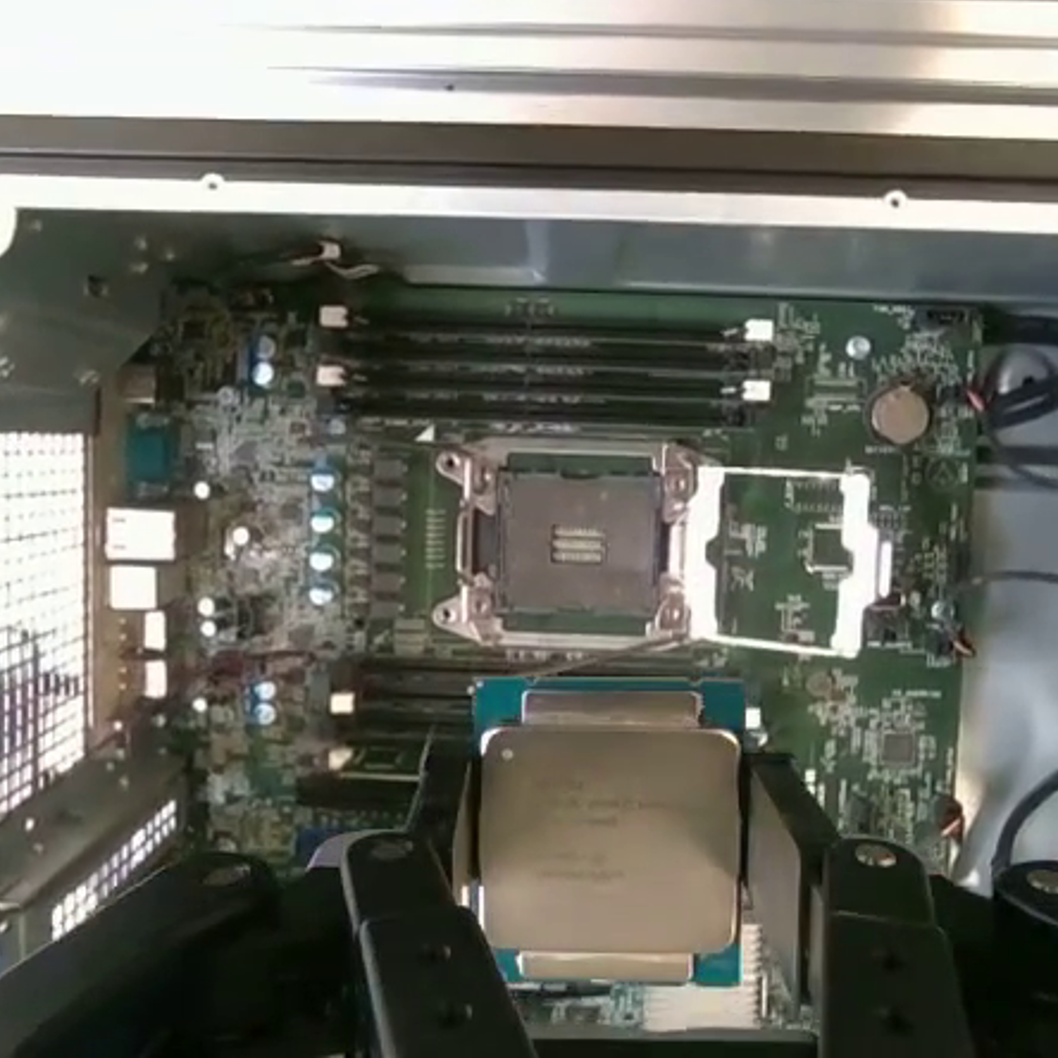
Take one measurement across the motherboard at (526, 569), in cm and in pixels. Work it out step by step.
True span ~ 28.6 cm
Edge pixels: (187, 569), (963, 569)
Span in the image = 963 - 187 = 776 px
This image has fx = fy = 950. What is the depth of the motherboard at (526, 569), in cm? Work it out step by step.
Depth = focal length * true span / span in the image = 950 * 28.6 / 776 = 35.0 cm
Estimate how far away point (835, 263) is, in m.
0.273
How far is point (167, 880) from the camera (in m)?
0.100
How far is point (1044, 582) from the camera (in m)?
0.361
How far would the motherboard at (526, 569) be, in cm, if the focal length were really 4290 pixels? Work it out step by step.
Depth = focal length * true span / span in the image = 4290 * 28.6 / 776 = 158.1 cm
